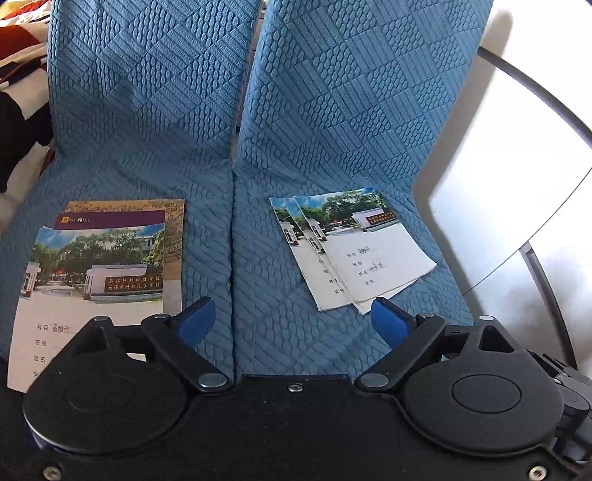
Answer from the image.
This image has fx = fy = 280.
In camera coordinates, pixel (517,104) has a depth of 14.1 inches.
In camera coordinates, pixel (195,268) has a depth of 12.2 inches.
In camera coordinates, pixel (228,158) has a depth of 17.8 inches.
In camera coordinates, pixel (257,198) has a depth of 16.6 inches.
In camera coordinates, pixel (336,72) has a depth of 14.2 inches.
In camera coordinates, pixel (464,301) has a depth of 15.3 inches.
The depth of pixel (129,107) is 14.3 inches.
